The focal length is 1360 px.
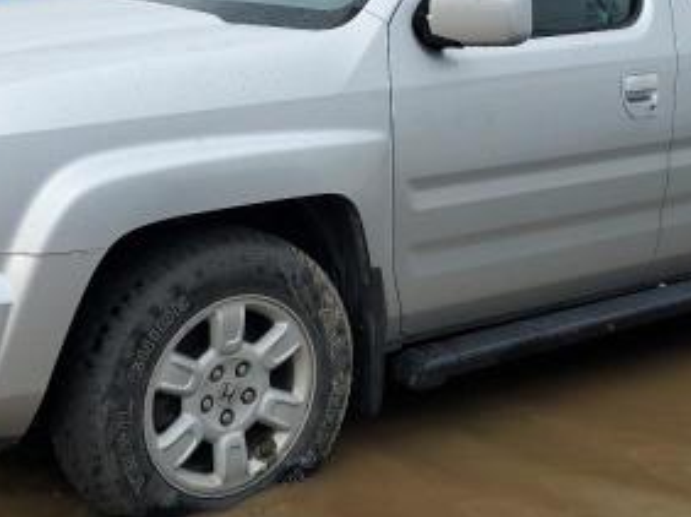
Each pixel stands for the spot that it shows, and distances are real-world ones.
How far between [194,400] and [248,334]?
0.79 ft

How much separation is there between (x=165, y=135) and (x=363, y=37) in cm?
67

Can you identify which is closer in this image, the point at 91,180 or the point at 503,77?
the point at 91,180

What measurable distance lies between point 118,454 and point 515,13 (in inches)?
58.6

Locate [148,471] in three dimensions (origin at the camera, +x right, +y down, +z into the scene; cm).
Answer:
(-48, 52, 333)

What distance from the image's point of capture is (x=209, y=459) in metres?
3.50

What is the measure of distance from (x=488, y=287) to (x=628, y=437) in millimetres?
665

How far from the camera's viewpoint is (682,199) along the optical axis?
4443 millimetres

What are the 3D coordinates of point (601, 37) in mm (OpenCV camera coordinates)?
(783, -674, 4124)

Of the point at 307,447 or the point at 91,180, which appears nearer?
the point at 91,180

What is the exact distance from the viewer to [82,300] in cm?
324

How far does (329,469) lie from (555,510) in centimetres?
65

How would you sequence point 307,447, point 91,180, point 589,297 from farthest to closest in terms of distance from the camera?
point 589,297 > point 307,447 > point 91,180

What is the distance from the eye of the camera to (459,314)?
157 inches

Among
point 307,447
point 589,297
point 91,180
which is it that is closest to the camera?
point 91,180

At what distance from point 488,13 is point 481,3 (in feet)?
0.10

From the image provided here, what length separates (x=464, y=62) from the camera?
3.76 meters

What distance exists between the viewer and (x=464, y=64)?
148 inches

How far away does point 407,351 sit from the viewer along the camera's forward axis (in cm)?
390

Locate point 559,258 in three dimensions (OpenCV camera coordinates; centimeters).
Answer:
(66, 0, 415)

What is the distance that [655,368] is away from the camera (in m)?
4.88

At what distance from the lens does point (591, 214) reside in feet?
13.7

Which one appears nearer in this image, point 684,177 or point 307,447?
point 307,447
